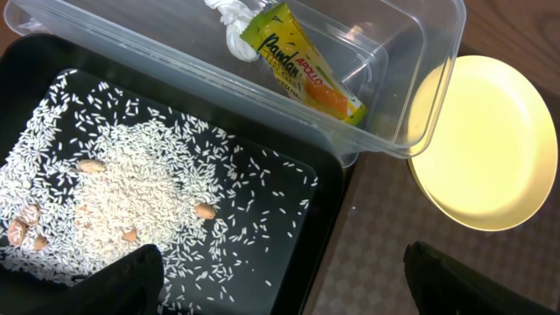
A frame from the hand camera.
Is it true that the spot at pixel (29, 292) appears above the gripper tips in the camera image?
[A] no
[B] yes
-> A
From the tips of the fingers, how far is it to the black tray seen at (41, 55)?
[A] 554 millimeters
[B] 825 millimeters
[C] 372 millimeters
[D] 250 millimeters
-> D
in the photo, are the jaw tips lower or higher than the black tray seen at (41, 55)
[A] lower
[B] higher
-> A
